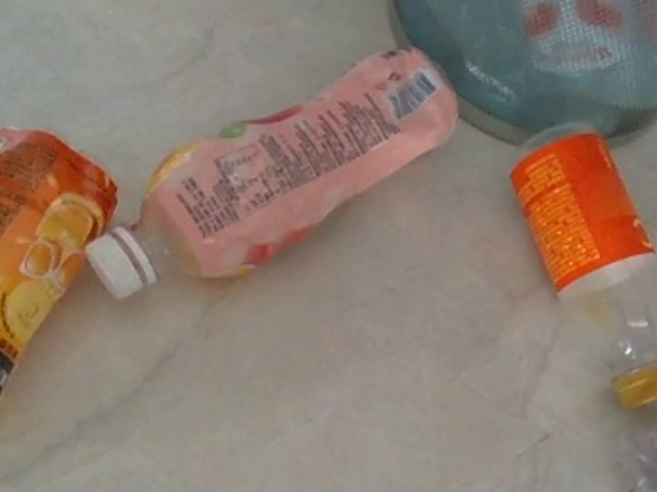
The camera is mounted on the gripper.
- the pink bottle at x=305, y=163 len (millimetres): 204
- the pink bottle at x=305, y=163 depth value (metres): 0.37
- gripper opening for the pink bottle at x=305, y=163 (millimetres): 62
